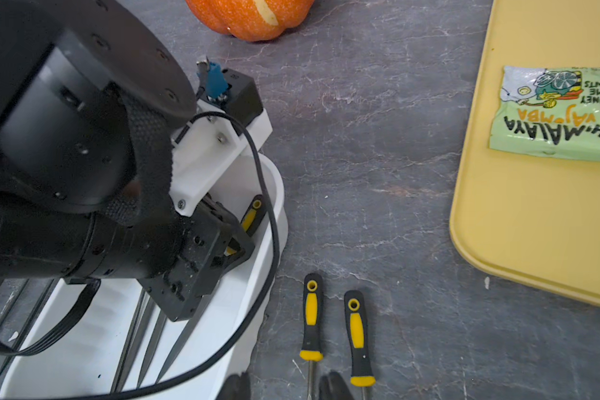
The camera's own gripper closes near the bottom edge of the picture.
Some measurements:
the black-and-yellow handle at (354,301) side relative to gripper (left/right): right
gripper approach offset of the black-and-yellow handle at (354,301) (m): 0.12
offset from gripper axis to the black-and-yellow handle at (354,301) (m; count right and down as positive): (0.05, 0.08)
